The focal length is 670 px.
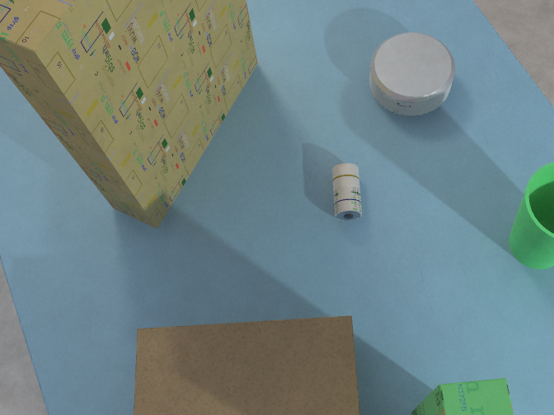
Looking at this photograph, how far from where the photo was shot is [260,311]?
622mm

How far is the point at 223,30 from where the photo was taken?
61.6 centimetres

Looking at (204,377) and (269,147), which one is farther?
(269,147)

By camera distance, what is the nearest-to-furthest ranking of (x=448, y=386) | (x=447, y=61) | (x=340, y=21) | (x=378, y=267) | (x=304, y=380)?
(x=448, y=386), (x=304, y=380), (x=378, y=267), (x=447, y=61), (x=340, y=21)

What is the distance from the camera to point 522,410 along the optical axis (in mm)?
570

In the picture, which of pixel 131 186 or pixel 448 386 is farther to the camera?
pixel 131 186

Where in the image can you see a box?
(125, 84)

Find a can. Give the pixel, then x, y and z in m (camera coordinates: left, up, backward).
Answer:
(411, 73), at (-0.135, 0.135, -0.668)

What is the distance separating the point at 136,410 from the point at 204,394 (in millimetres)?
54

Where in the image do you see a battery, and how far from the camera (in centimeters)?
(346, 192), 63.4 centimeters

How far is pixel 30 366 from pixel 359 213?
116.7 centimetres

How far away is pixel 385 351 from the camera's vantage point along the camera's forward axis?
599 mm

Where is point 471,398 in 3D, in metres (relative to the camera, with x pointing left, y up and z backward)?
(-0.121, -0.119, -0.412)

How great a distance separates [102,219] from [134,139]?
0.15m

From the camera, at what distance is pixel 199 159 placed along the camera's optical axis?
0.69 meters

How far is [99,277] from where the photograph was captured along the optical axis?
64.8cm

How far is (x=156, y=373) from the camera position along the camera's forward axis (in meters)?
0.53

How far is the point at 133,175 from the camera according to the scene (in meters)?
0.57

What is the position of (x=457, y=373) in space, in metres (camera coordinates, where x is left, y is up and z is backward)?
(-0.159, -0.146, -0.586)

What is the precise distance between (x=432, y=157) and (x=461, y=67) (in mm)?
113
